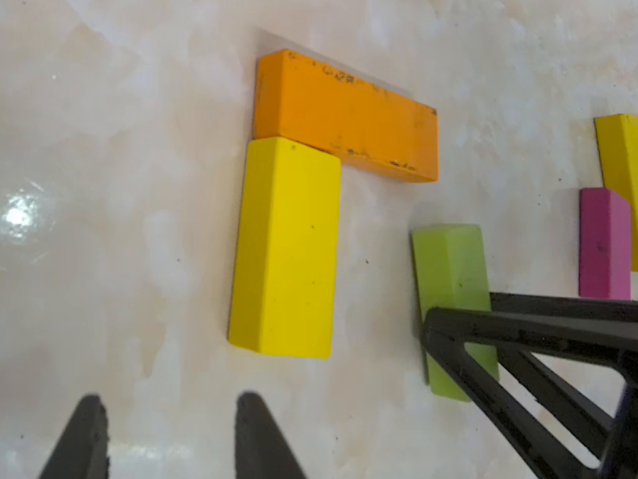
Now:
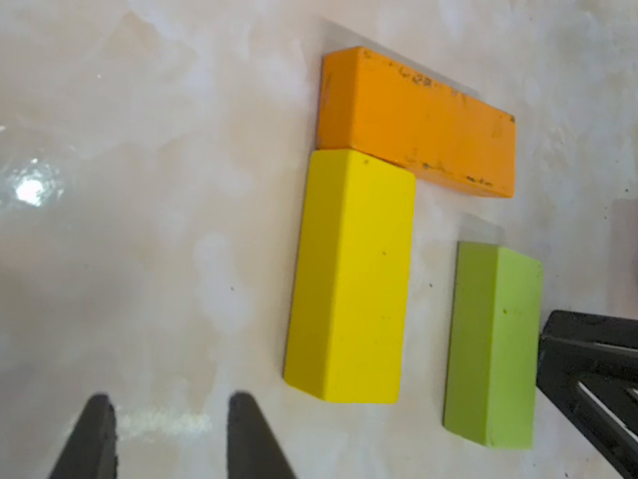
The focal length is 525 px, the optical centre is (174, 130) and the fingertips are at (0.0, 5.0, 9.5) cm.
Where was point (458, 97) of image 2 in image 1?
[380, 92]
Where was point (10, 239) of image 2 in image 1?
out of view
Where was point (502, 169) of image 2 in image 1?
[425, 155]
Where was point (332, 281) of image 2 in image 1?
[265, 250]
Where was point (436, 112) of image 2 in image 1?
[359, 105]
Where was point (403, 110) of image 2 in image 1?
[327, 103]
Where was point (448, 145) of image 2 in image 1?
[372, 134]
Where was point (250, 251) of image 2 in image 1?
[194, 227]
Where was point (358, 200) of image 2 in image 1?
[286, 180]
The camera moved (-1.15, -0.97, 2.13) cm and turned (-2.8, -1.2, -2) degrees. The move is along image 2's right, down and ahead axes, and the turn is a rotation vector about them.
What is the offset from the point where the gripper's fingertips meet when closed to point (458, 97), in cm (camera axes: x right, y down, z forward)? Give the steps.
Same point in image 1: (380, 92)
Lens distortion: small
Without the rotation = (380, 92) rotated by (2.8, 1.2, 2) degrees = (395, 73)
Disparity in x = 395 - 458 = -63 px
Pixels from centre = 395 - 174 = 221 px
Depth = (focal length * move right - pixels from centre * move ahead) / disparity = (525 * (-1.15) - 221 * 2.13) / (-63) = (-603.75 - 470.73) / (-63) = -1074.48 / (-63) = 17.1 cm
Right of the camera = (x - centre x) * depth / focal length = (458 - 174) * 17.1 / 525 = 9.3 cm
Down from the camera = (y - centre y) * depth / focal length = (97 - 130) * 17.1 / 525 = -1.1 cm
Offset = (right, down, depth) - fingertips = (9.3, -1.1, 17.1) - (0.0, 5.0, 9.5) = (9.3, -6.1, 7.6) cm
Would closing now pinch that exact spot? no
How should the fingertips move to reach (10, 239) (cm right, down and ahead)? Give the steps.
Same point in image 1: out of view, so can't triangulate
Depth by eye ~ 10.6 cm
Right of the camera = (x - centre x) * depth / focal length = (10 - 174) * 10.6 / 525 = -3.3 cm
Down from the camera = (y - centre y) * depth / focal length = (239 - 130) * 10.6 / 525 = 2.2 cm
Offset = (right, down, depth) - fingertips = (-3.3, 2.2, 10.6) - (0.0, 5.0, 9.5) = (-3.3, -2.8, 1.1) cm
Would closing now pinch that exact spot? no
